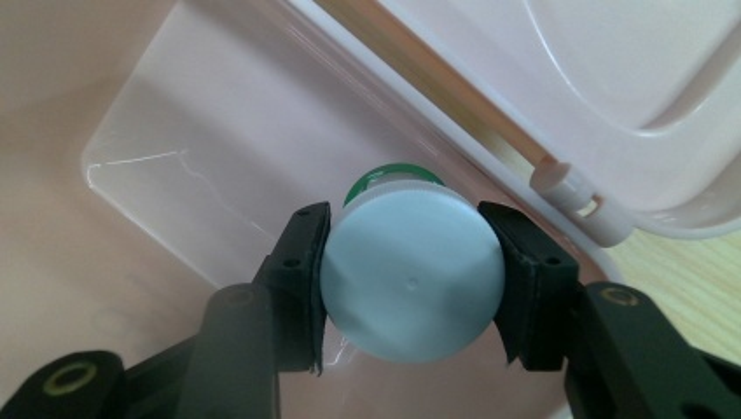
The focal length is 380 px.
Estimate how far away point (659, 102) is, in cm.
10.3
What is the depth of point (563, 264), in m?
0.073
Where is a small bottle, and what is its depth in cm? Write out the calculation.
Position in the image: (413, 262)
Edge pixels: (331, 230), (495, 308)
Size in the image = sqrt((495 - 331)**2 + (308 - 230)**2) = 182 px
Real size ~ 4.0 cm
Depth = focal length * real size / size in the image = 380 * 4.0 / 182 = 8.4 cm
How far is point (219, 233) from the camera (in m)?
0.225
